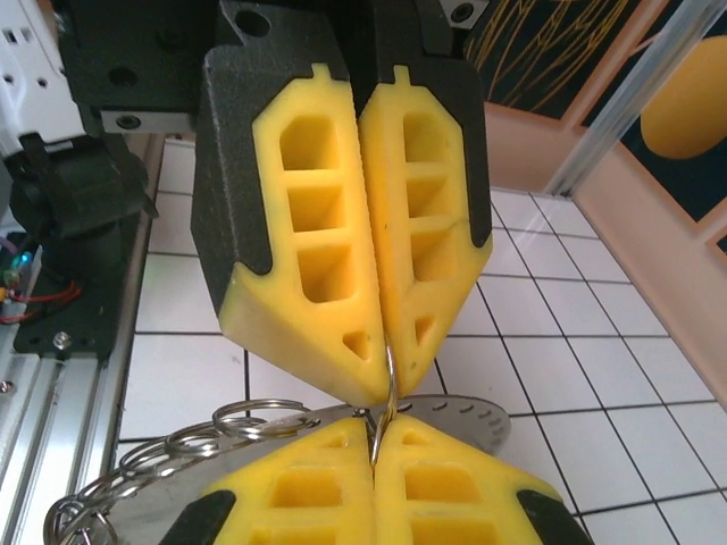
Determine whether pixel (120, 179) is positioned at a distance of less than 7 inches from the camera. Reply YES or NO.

NO

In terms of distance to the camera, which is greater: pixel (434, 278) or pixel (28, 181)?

Pixel (28, 181)

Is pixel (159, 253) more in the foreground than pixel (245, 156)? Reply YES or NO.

NO

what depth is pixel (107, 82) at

Approx. 3.8 inches

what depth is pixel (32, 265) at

Approx. 16.2 inches

